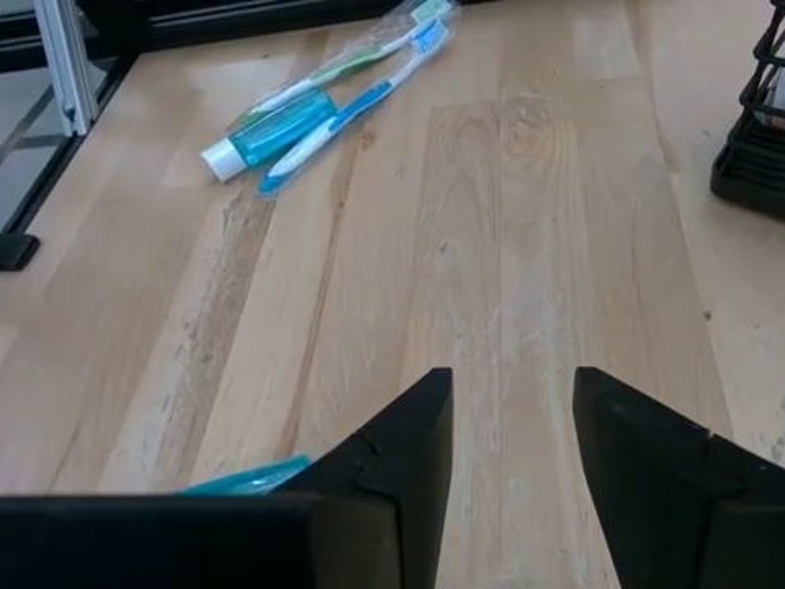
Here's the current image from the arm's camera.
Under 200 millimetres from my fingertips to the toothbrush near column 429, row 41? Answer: no
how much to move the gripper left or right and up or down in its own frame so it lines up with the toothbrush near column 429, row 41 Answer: left by 35 millimetres, then up by 96 millimetres
